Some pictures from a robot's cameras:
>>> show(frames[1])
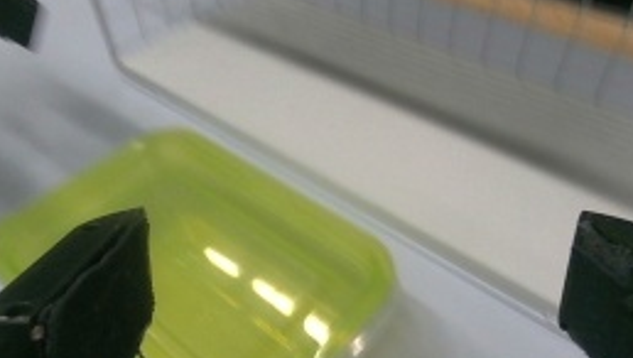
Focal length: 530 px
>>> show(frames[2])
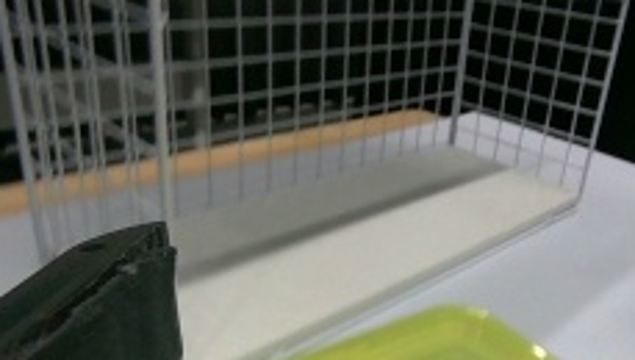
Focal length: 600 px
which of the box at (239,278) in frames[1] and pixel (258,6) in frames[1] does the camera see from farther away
pixel (258,6) in frames[1]

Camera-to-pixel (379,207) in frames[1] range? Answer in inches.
11.0 inches

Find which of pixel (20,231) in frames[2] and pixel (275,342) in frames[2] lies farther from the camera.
pixel (20,231) in frames[2]

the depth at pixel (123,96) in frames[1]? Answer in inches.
15.1 inches

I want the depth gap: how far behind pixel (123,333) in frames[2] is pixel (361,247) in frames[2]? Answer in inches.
13.1 inches

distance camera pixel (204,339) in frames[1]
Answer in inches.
9.3 inches

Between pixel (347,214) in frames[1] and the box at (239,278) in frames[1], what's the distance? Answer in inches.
2.8 inches

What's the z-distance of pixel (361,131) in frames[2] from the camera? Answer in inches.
26.6 inches

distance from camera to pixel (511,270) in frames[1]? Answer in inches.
9.7 inches

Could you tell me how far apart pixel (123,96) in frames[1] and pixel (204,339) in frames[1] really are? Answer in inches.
8.5 inches

